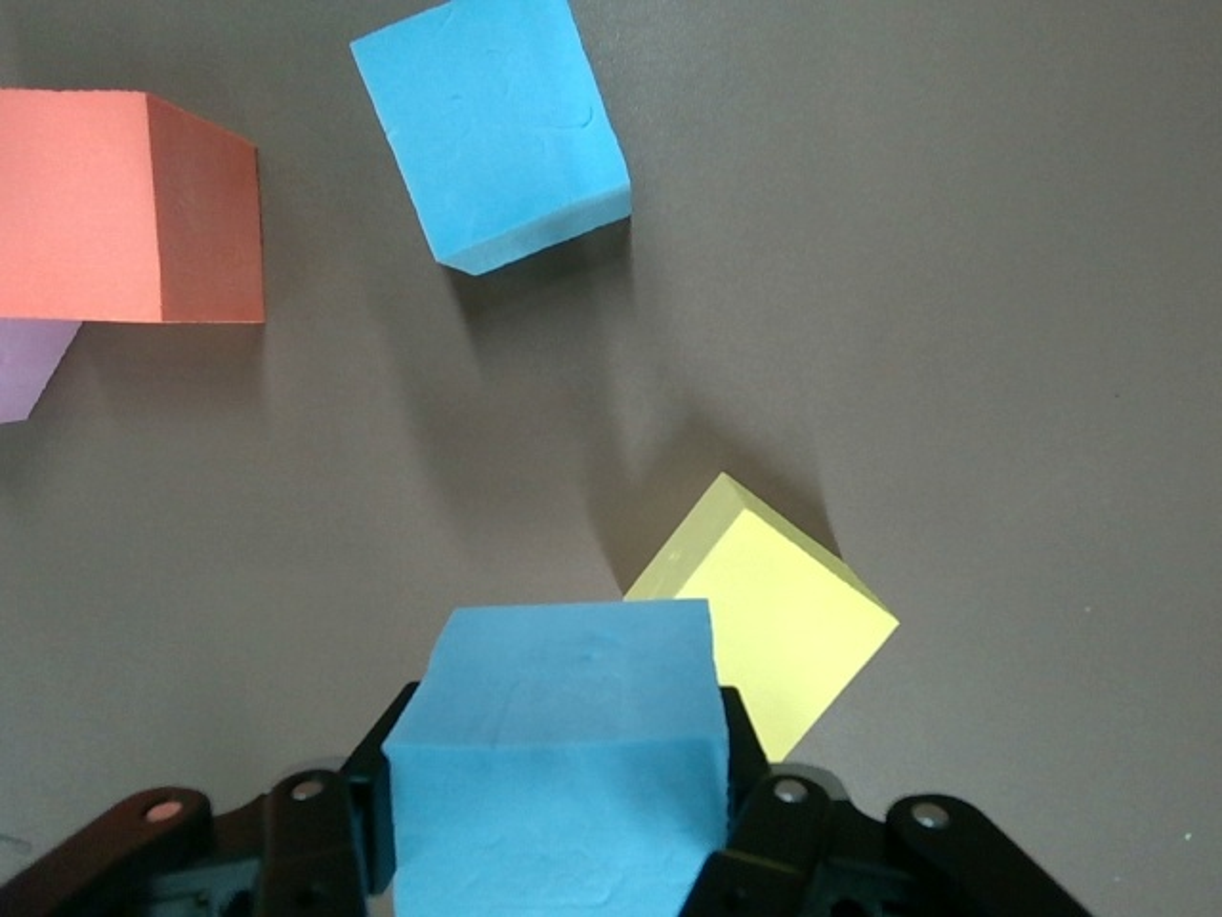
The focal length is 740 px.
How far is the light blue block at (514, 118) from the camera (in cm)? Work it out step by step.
True span ≈ 5.8 cm
Opposite edges: (399, 164), (596, 86)
Span in pixels = √((596 - 399)² + (164 - 86)²) = 212 px
Depth = focal length × true span / span in pixels = 740 × 5.8 / 212 = 20.2 cm
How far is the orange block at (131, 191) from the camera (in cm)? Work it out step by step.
True span ≈ 6.1 cm
Opposite edges: (131, 92), (131, 319)
Span in pixels = 319 - 92 = 227 px
Depth = focal length × true span / span in pixels = 740 × 6.1 / 227 = 19.9 cm
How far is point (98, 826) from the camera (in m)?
0.104
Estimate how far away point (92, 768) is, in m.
0.303
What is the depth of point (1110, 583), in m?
0.283
